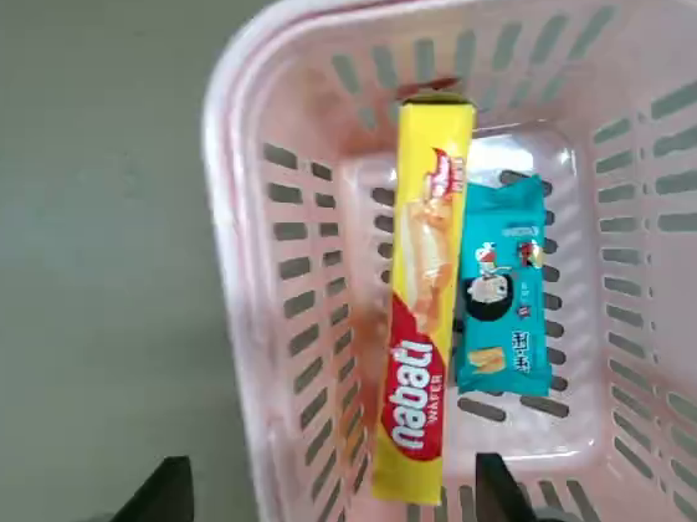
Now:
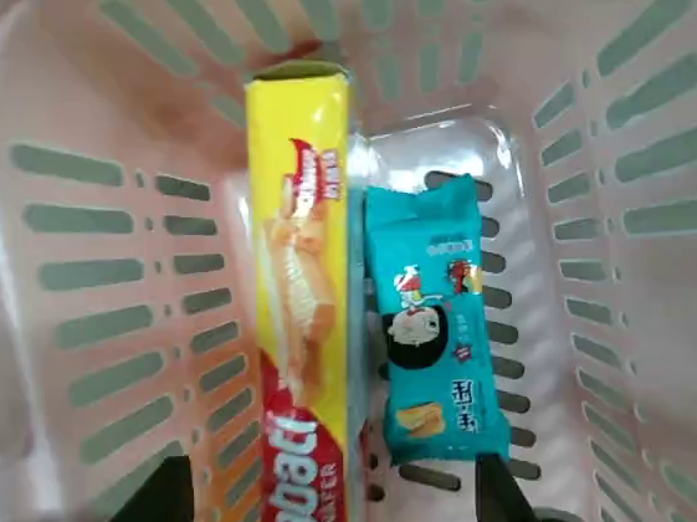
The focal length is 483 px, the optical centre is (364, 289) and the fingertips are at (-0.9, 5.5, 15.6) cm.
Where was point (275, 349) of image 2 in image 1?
[406, 293]
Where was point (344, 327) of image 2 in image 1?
[455, 281]
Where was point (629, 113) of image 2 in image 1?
[669, 148]
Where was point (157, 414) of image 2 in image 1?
[314, 334]
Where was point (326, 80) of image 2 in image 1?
[459, 108]
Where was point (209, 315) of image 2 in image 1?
[333, 268]
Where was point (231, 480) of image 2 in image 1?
[343, 392]
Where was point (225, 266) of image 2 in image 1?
[339, 232]
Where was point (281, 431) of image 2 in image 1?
[405, 350]
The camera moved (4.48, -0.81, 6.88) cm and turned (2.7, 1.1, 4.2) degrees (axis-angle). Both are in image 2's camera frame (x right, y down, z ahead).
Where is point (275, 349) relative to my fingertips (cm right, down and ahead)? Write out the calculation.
Match in image 1: (406, 293)
Lens distortion: small
With the camera's turn undone = (406, 293) rotated by (-2.7, -1.1, -4.2) degrees = (398, 313)
Disparity in x = 398 − 275 = 123 px
Pixels from centre = 398 − 364 = 34 px
Depth = (focal length × move right − pixels from centre × move ahead) / disparity = (483 × 4.48 − 34 × 6.88) / 123 = (2163.84 − 233.92) / 123 = 1929.92 / 123 = 15.7 cm
Right of the camera = (x − centre x) × depth / focal length = (275 − 364) × 15.7 / 483 = -2.9 cm
Down from the camera = (y − centre y) × depth / focal length = (349 − 289) × 15.7 / 483 = 2.0 cm
Offset = (right, down, depth) − fingertips = (-2.9, 2.0, 15.7) − (-0.9, 5.5, 15.6) = (-2.0, -3.5, 0.1) cm
Between the fingers? no
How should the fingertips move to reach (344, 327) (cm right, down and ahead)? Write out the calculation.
Match in image 1: (455, 281)
Lens distortion: small
With the camera's turn undone = (455, 281) rotated by (-2.7, -1.1, -4.2) degrees = (445, 297)
Disparity in x = 445 − 344 = 101 px
Pixels from centre = 445 − 364 = 81 px
Depth = (focal length × move right − pixels from centre × move ahead) / disparity = (483 × 4.48 − 81 × 6.88) / 101 = (2163.84 − 557.28) / 101 = 1606.56 / 101 = 15.9 cm
Right of the camera = (x − centre x) × depth / focal length = (344 − 364) × 15.9 / 483 = -0.7 cm
Down from the camera = (y − centre y) × depth / focal length = (327 − 289) × 15.9 / 483 = 1.3 cm
Offset = (right, down, depth) − fingertips = (-0.7, 1.3, 15.9) − (-0.9, 5.5, 15.6) = (0.2, -4.2, 0.3) cm
Between the fingers? no
